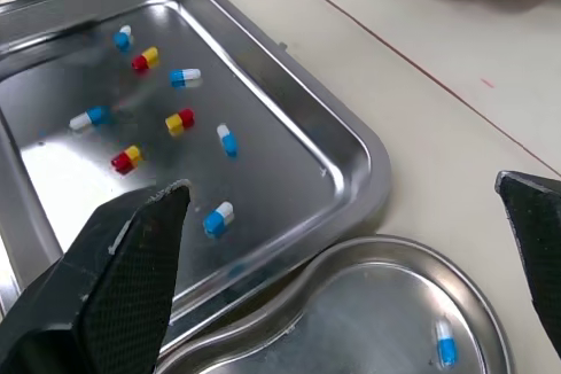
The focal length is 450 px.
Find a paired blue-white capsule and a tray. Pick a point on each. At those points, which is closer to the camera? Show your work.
Paired blue-white capsule: pixel (219, 218), depth ≈ 25.0 cm
Tray: pixel (21, 69), depth ≈ 33.1 cm
Comparison: 25.0 < 33.1
Closer: paired blue-white capsule
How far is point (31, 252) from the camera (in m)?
0.230
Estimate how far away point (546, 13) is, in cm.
39.2
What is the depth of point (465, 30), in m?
0.373
